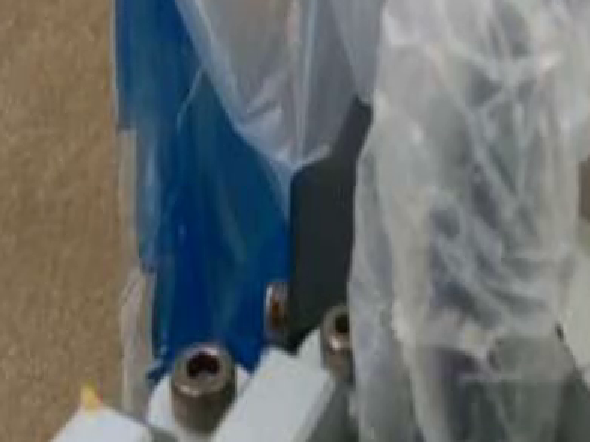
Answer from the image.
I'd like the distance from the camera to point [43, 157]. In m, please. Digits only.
0.428
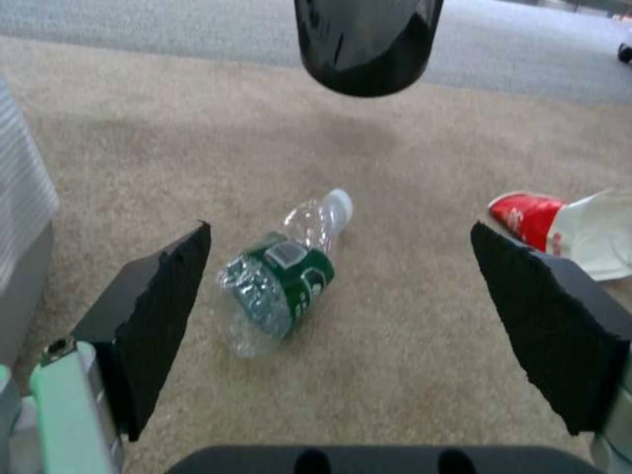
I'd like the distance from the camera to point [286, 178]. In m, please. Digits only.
0.441
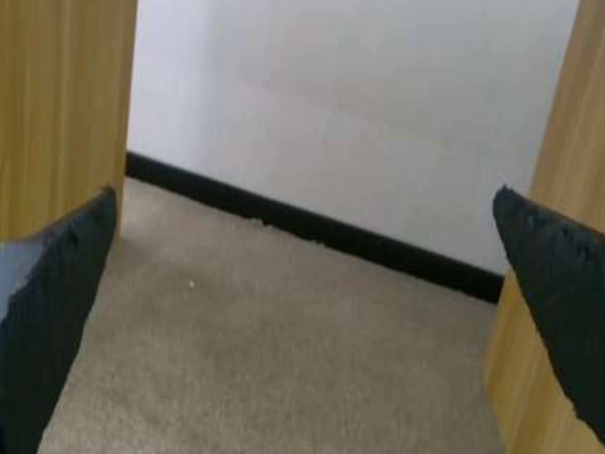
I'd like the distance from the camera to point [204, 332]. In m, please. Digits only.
0.709
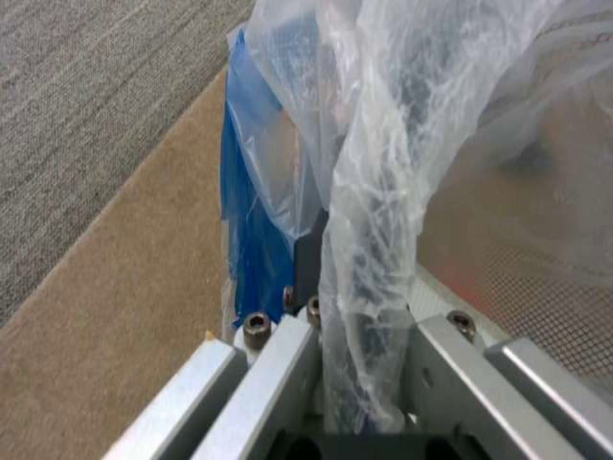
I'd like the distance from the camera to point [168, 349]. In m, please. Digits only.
0.404
